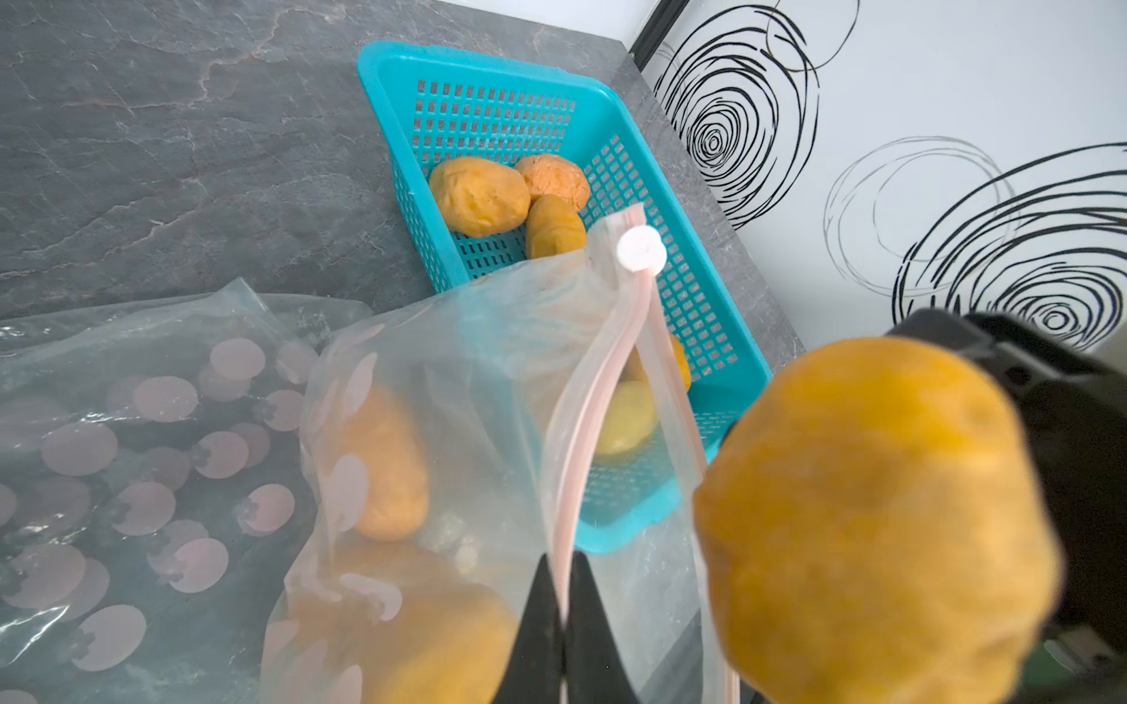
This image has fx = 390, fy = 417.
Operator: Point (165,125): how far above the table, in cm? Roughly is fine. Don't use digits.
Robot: zero centimetres
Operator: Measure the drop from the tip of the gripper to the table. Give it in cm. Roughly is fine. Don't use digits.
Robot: twenty-one centimetres
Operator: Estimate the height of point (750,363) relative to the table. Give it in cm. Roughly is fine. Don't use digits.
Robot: ten centimetres
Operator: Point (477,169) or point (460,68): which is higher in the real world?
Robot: point (460,68)
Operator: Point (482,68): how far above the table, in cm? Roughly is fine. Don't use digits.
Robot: ten centimetres
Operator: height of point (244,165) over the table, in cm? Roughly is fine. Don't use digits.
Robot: zero centimetres
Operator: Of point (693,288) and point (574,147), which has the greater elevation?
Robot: point (693,288)
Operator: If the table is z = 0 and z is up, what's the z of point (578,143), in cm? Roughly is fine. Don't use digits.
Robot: six centimetres
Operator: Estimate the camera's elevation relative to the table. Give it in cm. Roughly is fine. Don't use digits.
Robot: thirty centimetres
